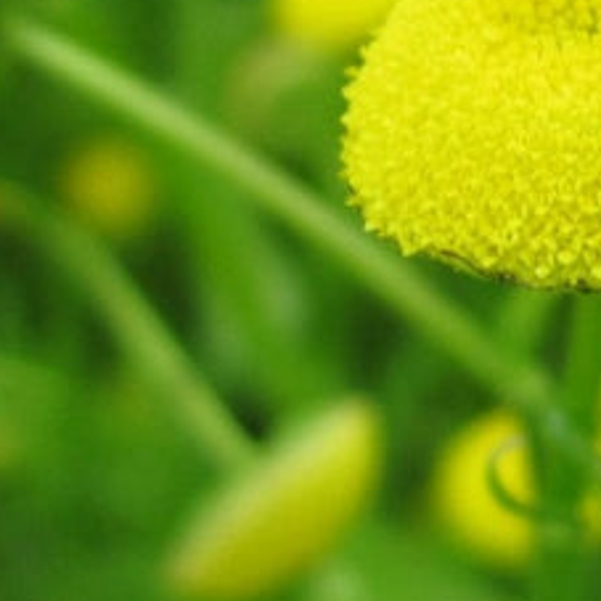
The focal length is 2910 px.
Query: Find the distance between the green stem at pixel x=292, y=213 and the yellow bud at pixel x=281, y=509. A rough figure will do. Answer in a sentence.
Result: The straight-line distance between the green stem at pixel x=292, y=213 and the yellow bud at pixel x=281, y=509 is 9 millimeters.
Query: How wide do my fingers need to spread to hold the green stem at pixel x=292, y=213? A rough figure will do. Answer in a sentence.
Result: Edge to edge, the green stem at pixel x=292, y=213 spans 1 millimeter.
